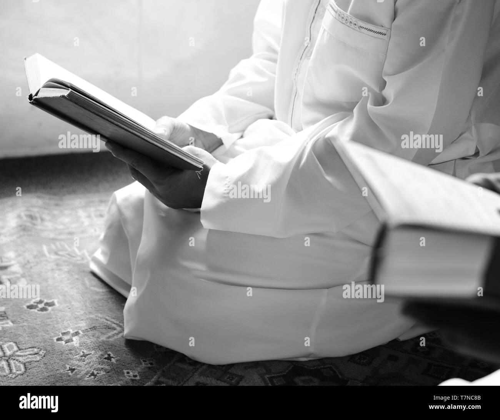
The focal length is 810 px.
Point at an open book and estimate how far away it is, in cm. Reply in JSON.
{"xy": [99, 112], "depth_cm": 89.0}
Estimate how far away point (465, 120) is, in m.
1.023
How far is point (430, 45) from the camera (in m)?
0.952
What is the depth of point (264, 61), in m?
1.312
